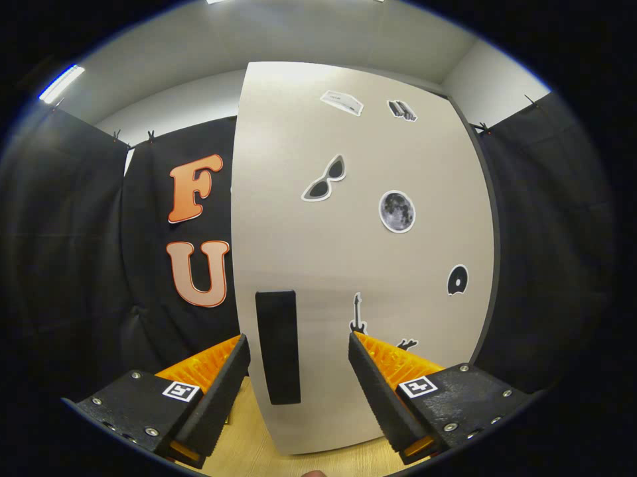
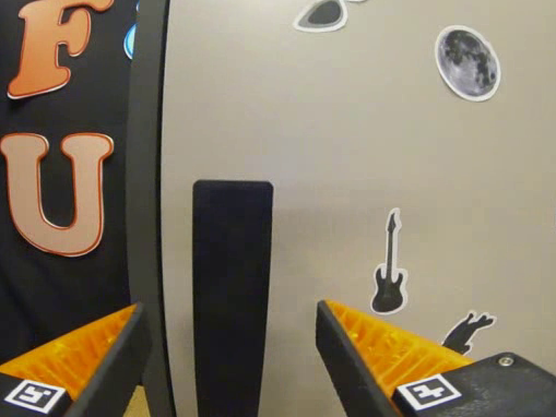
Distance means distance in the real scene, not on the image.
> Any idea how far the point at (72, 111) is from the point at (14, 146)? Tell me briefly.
That's roughly 0.18 m.
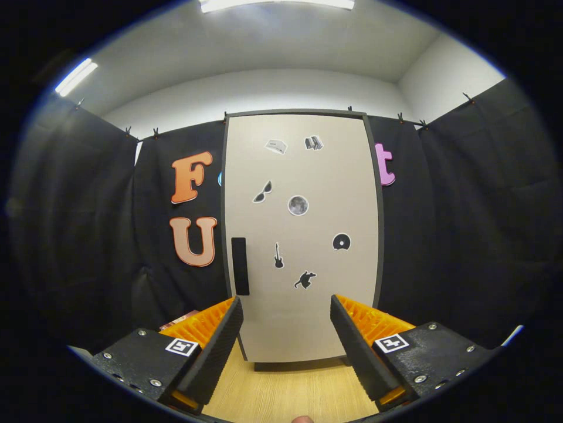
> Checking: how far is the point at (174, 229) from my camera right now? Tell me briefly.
0.96 m from the camera.
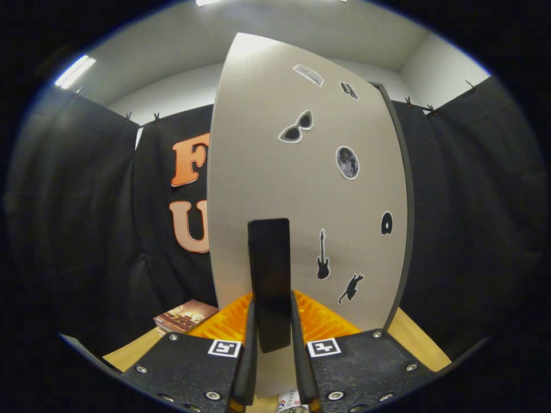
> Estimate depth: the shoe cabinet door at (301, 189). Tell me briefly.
Somewhere near 0.19 m.
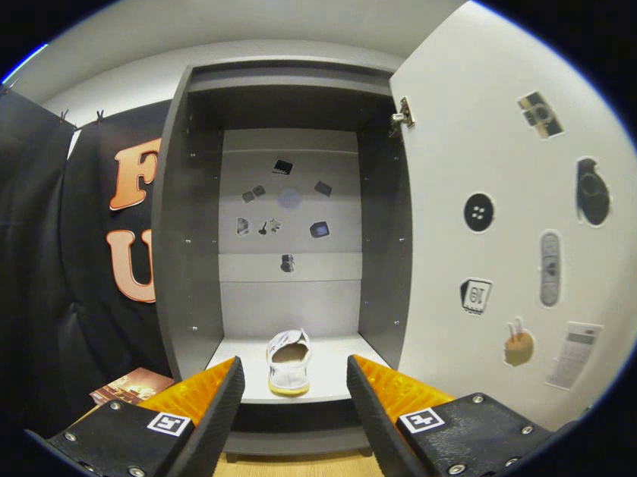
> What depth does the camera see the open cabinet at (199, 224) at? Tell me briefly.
The camera is 0.41 m from the open cabinet at (199, 224).
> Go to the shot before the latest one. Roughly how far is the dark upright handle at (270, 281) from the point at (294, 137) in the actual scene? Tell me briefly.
approx 0.16 m
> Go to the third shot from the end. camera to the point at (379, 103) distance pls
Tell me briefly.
Depth: 1.18 m.
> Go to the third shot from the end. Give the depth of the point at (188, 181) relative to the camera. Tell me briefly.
Estimated at 0.98 m.
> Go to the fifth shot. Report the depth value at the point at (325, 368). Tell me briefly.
0.40 m from the camera.
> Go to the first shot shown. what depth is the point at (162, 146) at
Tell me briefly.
Estimated at 0.79 m.
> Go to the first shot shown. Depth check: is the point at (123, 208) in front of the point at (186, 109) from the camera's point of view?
Yes
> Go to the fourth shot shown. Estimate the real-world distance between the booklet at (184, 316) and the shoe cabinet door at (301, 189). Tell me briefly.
Best guess: 0.70 m.
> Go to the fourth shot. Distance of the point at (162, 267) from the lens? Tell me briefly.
About 0.86 m.
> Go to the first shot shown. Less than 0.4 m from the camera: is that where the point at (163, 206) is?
No
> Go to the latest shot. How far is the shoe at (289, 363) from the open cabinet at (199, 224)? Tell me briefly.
Somewhere around 0.31 m.
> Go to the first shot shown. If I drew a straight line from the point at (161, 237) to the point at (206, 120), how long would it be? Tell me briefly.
roughly 0.70 m
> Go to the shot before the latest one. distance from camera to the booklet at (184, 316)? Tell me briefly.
Its depth is about 0.53 m.
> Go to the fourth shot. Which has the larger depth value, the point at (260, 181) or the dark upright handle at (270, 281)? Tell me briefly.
I'd go with the point at (260, 181).
